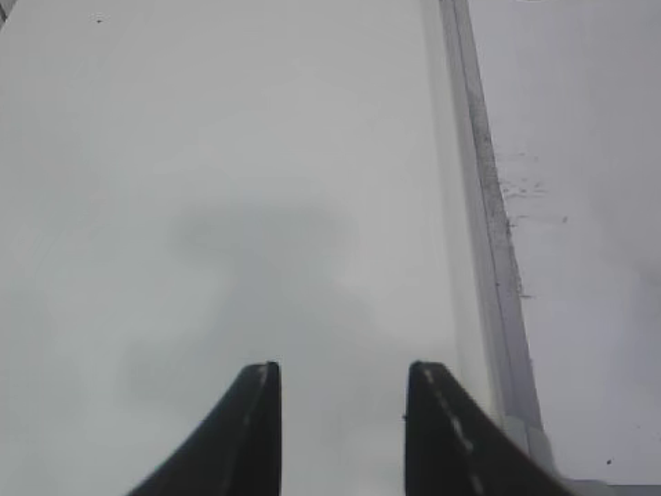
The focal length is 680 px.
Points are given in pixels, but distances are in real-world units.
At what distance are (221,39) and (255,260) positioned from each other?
8.75 inches

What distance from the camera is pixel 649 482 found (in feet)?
0.972

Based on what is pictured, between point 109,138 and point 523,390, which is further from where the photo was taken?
point 109,138

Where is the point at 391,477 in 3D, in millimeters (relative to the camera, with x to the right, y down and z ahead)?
(27, 102, 306)

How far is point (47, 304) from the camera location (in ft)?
1.240

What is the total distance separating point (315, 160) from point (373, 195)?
0.159 ft

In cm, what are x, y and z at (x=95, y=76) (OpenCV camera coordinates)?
(-17.5, -12.8, 50.6)

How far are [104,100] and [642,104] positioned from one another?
36.8cm

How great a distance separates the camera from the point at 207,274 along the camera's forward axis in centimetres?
38.4

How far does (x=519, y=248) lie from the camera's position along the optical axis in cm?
37.8

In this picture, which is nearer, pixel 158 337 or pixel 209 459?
pixel 209 459

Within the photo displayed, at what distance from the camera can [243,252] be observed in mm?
392

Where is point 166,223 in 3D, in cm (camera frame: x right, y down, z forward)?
(-9.9, -1.5, 40.9)

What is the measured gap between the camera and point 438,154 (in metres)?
0.432

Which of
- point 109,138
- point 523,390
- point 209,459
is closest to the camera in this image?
point 209,459

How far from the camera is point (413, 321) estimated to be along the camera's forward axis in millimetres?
356

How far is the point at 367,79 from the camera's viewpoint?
0.484 meters

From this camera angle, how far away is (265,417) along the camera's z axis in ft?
0.323

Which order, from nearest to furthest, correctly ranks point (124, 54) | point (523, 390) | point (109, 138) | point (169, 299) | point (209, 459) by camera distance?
point (209, 459) < point (523, 390) < point (169, 299) < point (109, 138) < point (124, 54)

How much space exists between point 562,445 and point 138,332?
21.7 cm

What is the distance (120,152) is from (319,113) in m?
0.135

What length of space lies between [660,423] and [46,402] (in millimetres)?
291

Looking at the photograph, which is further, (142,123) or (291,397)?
(142,123)
